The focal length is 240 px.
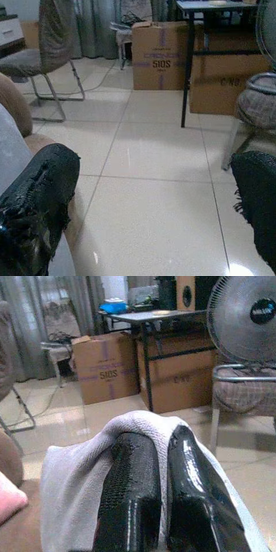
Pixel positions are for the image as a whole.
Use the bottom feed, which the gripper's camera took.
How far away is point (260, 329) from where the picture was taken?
3.175 ft

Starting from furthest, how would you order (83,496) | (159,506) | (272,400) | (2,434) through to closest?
(272,400), (2,434), (83,496), (159,506)

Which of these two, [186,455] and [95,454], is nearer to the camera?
[186,455]

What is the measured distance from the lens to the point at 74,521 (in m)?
0.101

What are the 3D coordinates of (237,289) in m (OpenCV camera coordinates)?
(0.414, -0.517, 0.974)

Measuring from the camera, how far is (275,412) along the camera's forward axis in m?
0.986

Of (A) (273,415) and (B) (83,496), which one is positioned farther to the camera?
(A) (273,415)

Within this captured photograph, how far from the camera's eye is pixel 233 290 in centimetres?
98.4

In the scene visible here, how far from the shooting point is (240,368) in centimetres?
120.8

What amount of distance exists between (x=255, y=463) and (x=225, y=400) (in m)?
0.391

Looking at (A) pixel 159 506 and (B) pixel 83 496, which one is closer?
(A) pixel 159 506

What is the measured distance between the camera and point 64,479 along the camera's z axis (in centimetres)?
10.9

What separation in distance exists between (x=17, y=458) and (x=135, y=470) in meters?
0.732

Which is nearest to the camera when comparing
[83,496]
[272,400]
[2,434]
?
[83,496]

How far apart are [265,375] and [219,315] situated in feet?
1.128

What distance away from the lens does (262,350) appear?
41.23 inches

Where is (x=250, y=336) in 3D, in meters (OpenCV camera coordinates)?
(0.485, -0.332, 1.009)

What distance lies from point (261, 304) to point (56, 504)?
1.089 metres

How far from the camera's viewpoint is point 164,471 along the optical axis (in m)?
0.072

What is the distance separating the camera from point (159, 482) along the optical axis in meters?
0.065

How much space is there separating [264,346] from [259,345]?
0.027m

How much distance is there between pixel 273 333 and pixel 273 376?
0.600ft

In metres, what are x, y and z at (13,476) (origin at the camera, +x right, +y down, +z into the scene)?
(-0.354, 0.179, 0.666)
